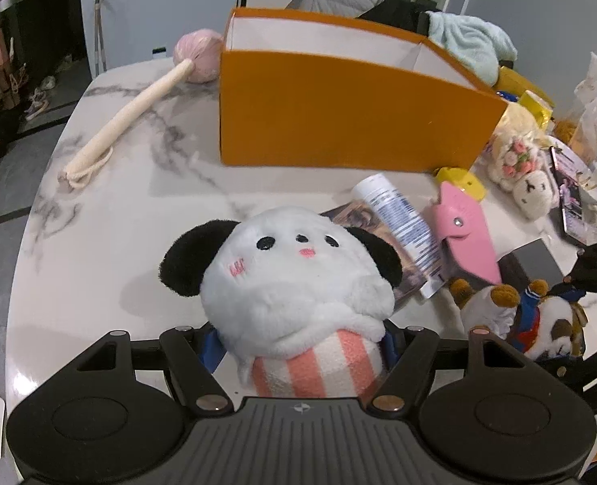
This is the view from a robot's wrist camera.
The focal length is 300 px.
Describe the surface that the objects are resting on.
The objects are on a white tabletop with grey marble-like veins.

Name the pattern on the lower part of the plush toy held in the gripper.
Pink and white stripes

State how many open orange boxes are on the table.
There is one open orange box on the table.

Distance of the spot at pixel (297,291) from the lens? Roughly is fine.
10 cm

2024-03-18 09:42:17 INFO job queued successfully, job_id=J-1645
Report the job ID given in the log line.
The job ID is J-1645.

